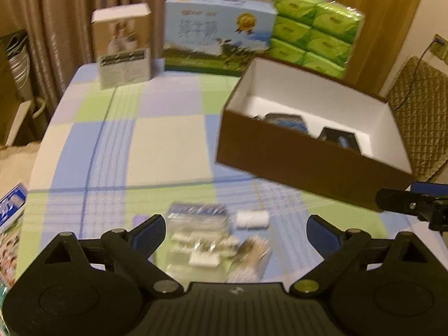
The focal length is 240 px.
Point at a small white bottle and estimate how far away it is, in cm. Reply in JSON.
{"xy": [253, 220], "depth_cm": 33.1}
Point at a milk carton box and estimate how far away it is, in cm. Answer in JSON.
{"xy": [217, 39], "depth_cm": 54.1}
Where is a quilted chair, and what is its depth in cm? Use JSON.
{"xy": [433, 116], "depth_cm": 67.8}
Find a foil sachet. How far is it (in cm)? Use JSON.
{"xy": [251, 254], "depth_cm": 27.2}
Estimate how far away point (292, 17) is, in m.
0.60
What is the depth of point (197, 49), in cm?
55.7
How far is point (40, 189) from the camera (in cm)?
30.9
